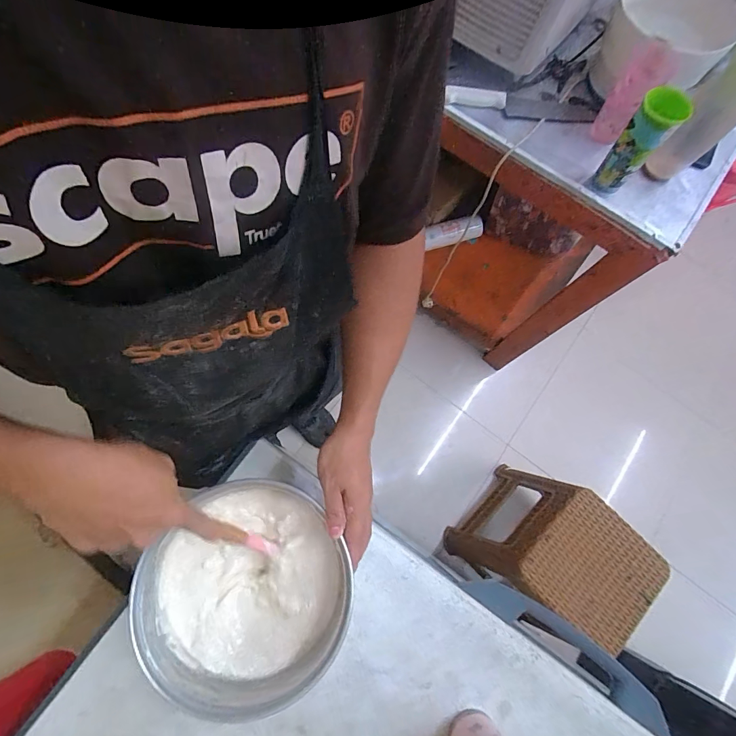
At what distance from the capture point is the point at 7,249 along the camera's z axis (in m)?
0.179

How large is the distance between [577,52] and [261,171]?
1087 millimetres

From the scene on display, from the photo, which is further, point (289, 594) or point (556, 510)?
point (556, 510)

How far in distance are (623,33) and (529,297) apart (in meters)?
0.861

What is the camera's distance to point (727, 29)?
788mm

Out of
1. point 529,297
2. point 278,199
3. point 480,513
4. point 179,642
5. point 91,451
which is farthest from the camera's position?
point 529,297

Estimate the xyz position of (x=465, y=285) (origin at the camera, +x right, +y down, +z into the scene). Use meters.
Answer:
(0.423, -0.355, 1.707)

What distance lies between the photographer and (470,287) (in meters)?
1.691

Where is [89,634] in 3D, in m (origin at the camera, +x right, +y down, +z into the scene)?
(-0.707, 0.676, 1.002)

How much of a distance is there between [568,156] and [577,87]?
0.529 feet

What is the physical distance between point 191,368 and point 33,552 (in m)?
1.143

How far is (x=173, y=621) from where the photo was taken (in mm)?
468

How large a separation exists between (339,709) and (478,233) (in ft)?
4.928

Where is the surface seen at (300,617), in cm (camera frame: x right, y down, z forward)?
(-8.2, 30.2, 47.9)

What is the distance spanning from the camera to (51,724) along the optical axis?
1.572 ft

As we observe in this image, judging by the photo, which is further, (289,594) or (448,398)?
(448,398)

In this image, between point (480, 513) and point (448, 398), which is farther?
point (448, 398)

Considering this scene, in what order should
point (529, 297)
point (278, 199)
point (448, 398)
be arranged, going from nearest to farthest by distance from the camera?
point (278, 199) → point (529, 297) → point (448, 398)

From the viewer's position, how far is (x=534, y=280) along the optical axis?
5.018 ft

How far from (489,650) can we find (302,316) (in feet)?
1.723

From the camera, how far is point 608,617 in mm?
881

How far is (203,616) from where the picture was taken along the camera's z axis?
479mm

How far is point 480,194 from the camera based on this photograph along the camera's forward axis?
0.892 metres
